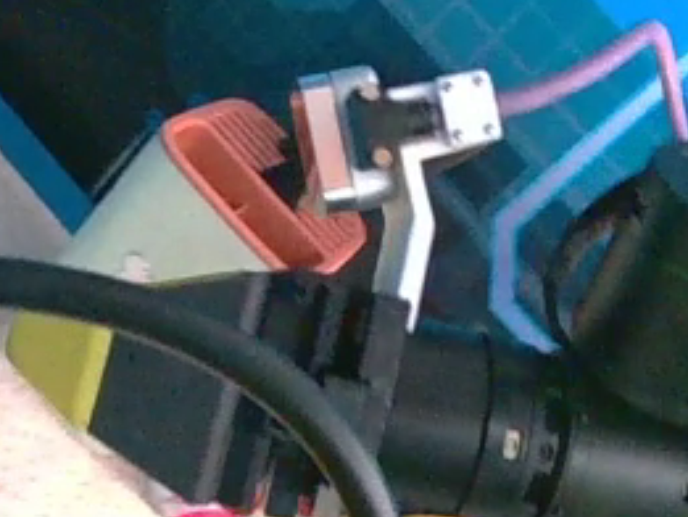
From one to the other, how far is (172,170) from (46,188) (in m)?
0.290

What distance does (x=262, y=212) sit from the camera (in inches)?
24.42

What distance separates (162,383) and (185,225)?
1.187 ft

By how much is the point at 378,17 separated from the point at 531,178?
161 millimetres

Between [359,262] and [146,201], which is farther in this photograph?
[359,262]

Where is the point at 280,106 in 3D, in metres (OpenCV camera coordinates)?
(-0.048, -0.117, 0.788)

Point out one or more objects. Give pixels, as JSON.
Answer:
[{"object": "black cable", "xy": [67, 291]}]

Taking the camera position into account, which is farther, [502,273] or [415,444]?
[502,273]

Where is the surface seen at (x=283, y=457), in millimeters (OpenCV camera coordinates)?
(-15, 49, 260)

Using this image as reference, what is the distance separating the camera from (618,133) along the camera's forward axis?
2.280 ft

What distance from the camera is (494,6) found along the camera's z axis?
0.704m

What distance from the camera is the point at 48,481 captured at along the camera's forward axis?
0.652m

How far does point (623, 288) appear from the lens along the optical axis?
0.260m

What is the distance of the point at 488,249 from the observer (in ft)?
2.473

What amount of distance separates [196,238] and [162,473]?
359mm

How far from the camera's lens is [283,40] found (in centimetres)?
77.3

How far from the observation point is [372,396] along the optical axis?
250 mm

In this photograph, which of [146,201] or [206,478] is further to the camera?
[146,201]
